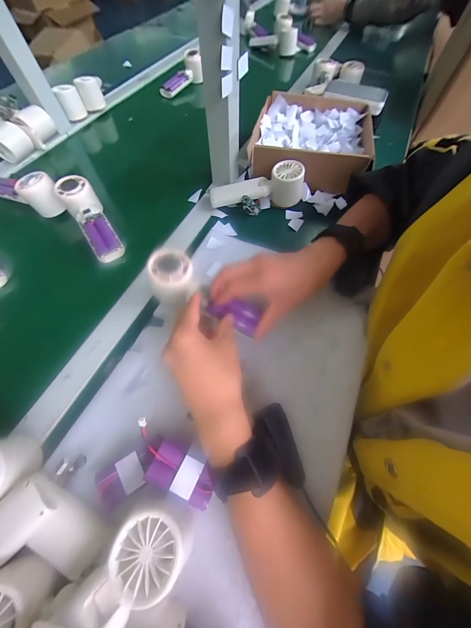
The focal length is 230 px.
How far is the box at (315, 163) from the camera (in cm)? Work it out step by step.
Opposite edges: (247, 148), (375, 148)
Physical size ≈ 25.8 cm
Size in pixels = 375 - 247 = 128 px
Depth = focal length * physical size / size in pixels = 230 * 25.8 / 128 = 46.4 cm
